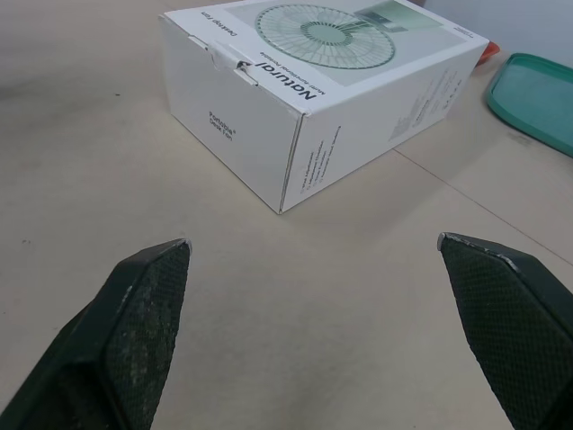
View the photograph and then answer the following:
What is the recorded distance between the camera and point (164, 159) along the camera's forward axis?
0.922 feet

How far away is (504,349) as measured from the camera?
71 mm

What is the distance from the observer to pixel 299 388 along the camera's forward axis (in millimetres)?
183

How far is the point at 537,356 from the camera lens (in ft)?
0.20

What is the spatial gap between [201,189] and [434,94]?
227mm

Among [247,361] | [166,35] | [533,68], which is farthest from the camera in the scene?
[533,68]

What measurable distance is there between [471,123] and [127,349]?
1.426 ft

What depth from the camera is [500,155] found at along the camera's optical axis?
368 mm

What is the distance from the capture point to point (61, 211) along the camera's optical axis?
0.763ft

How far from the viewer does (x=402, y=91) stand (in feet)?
0.88

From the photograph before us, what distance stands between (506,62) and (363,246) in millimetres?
450

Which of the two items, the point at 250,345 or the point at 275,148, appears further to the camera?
the point at 275,148

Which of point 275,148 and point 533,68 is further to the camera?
point 533,68

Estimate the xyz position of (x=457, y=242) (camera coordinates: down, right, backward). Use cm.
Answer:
(0.7, 4.4, -9.1)

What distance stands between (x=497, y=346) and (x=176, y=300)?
0.244 ft

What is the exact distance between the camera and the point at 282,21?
0.28 metres

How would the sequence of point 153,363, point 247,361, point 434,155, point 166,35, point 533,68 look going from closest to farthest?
point 153,363 → point 247,361 → point 166,35 → point 434,155 → point 533,68

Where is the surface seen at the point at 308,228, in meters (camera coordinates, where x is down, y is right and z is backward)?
(0.009, 0.016, -0.258)

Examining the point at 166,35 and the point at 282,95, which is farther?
the point at 166,35

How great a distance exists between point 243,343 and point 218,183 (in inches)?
5.02

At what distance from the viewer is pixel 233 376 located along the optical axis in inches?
7.16

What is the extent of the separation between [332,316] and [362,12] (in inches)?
10.77

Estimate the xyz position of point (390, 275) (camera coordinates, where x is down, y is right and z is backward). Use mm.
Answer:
(42, 71, -241)
